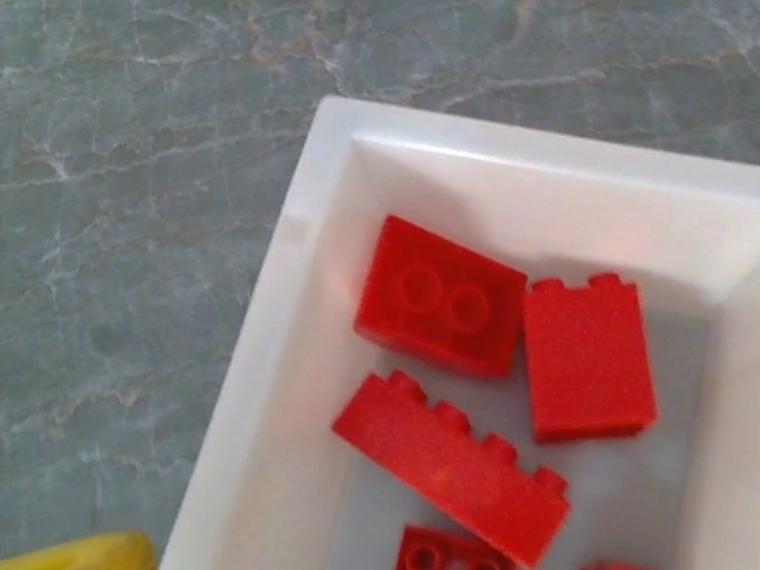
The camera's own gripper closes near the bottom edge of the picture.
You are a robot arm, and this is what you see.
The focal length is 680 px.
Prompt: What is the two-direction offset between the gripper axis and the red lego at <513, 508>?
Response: 0.013 m to the right / 0.046 m down

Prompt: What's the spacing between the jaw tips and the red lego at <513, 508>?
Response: 0.078 m

